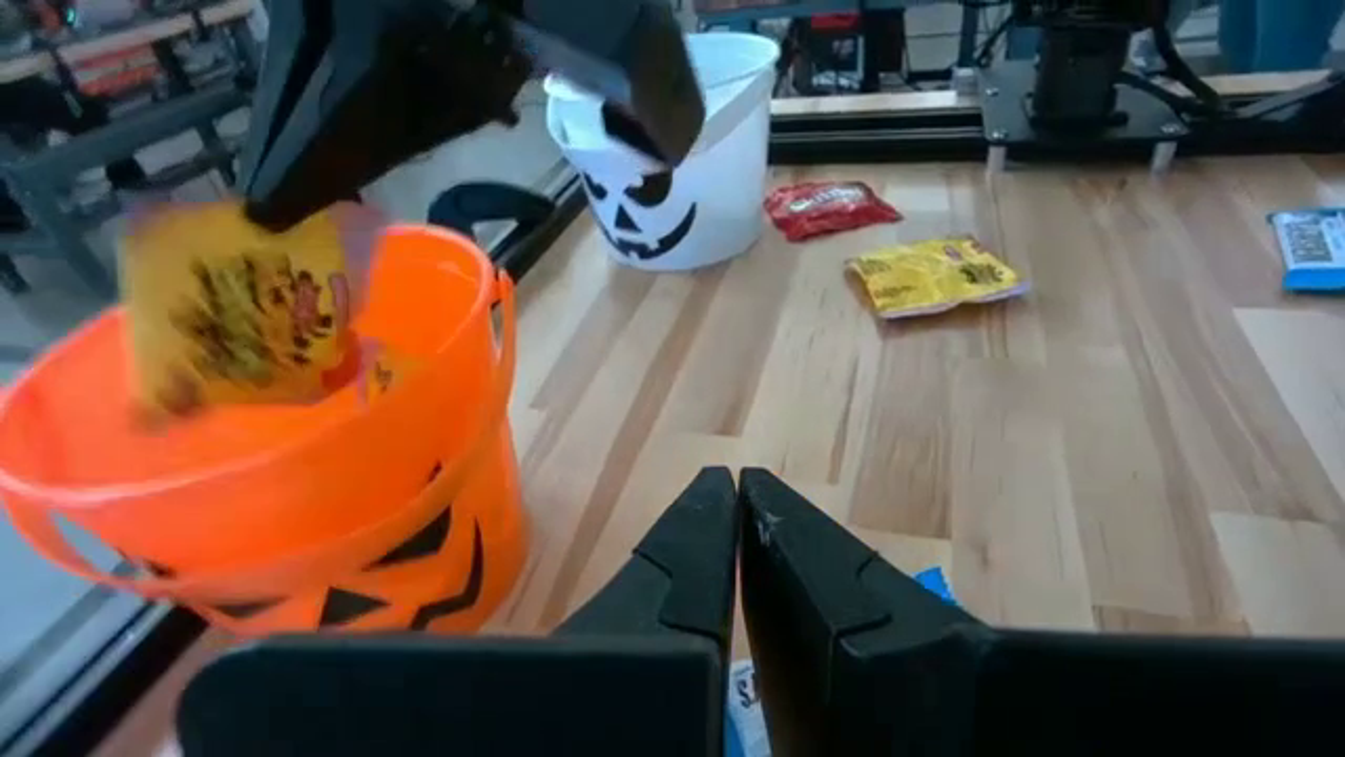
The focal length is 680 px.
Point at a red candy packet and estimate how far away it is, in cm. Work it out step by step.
Location: (814, 209)
Edge pixels: (772, 217), (877, 196)
Apparent size = √((877 - 772)² + (217 - 196)²) = 107 px
Actual size ≈ 7.7 cm
Distance from the camera = focal length × actual size / apparent size = 680 × 7.7 / 107 = 48.9 cm
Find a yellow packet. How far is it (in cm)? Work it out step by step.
Location: (921, 276)
Edge pixels: (865, 286), (1004, 265)
Apparent size = √((1004 - 865)² + (286 - 265)²) = 141 px
Actual size ≈ 8.1 cm
Distance from the camera = focal length × actual size / apparent size = 680 × 8.1 / 141 = 39.1 cm
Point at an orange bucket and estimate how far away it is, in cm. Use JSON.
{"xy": [320, 516], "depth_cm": 17.7}
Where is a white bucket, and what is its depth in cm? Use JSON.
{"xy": [679, 219], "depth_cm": 41.9}
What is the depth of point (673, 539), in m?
0.08
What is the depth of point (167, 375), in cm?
19.0
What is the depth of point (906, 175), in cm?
51.7
